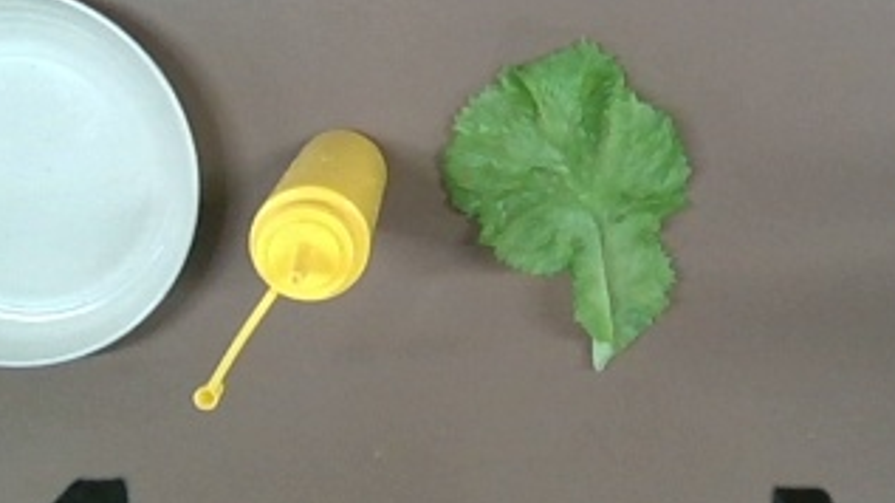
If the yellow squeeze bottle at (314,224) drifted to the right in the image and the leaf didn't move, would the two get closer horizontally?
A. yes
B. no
A.

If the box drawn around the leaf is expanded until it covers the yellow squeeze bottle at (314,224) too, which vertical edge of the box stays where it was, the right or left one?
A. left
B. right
B.

